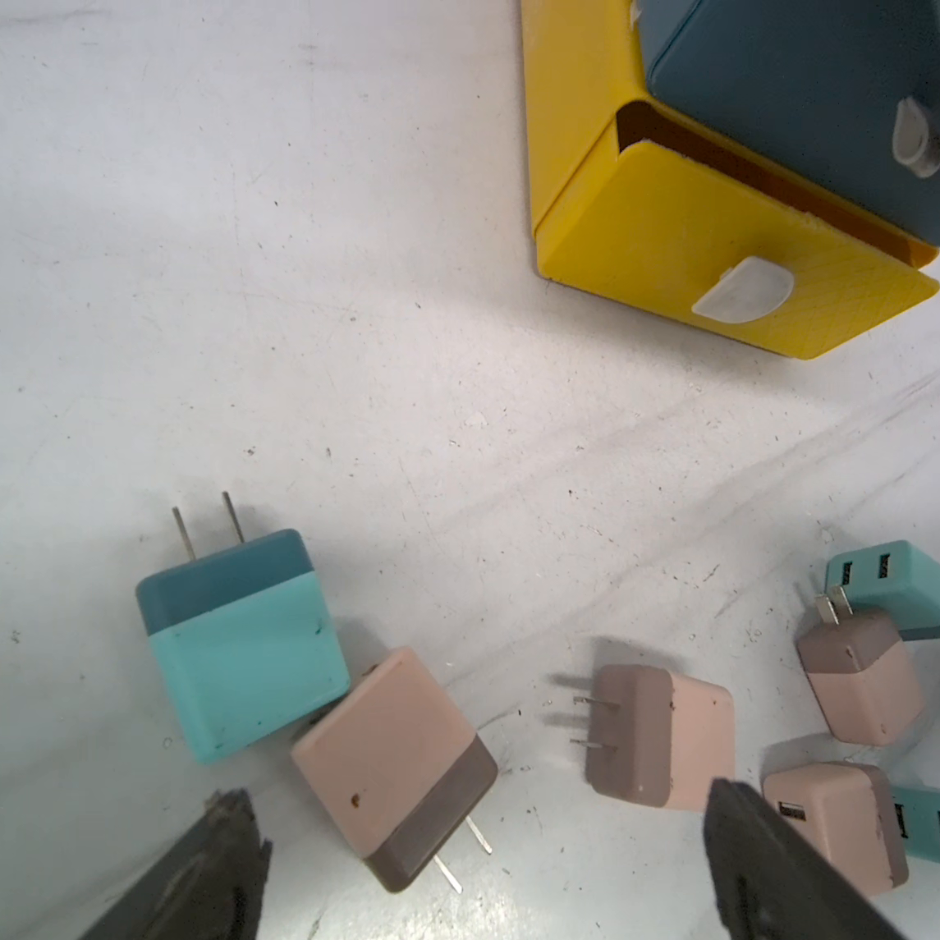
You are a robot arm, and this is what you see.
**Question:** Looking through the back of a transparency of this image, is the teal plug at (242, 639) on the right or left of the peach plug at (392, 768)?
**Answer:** right

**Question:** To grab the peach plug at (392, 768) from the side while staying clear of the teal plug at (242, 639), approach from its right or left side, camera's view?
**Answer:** right

